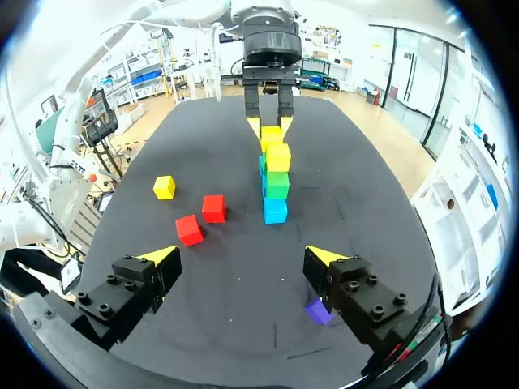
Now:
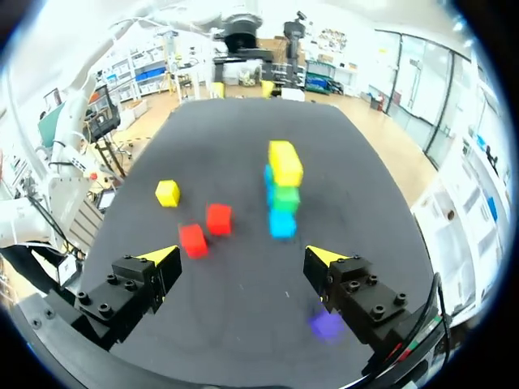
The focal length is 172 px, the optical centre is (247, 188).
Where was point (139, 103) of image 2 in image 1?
[135, 106]
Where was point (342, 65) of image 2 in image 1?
[337, 61]
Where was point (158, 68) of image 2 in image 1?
[154, 71]
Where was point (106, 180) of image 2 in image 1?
[106, 184]
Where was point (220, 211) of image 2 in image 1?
[215, 201]
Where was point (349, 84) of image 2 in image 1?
[344, 80]
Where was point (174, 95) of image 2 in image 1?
[171, 97]
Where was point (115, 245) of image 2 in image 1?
[114, 241]
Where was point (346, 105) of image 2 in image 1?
[342, 100]
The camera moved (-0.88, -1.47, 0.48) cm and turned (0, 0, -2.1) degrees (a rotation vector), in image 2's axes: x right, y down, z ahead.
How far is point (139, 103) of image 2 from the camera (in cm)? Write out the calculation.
Match in image 1: (135, 106)
Lens distortion: too large to triangulate
Depth ≈ 250.8 cm
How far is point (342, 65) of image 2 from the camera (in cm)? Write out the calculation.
Match in image 1: (337, 61)
Lens distortion: too large to triangulate
Depth ≈ 315.5 cm
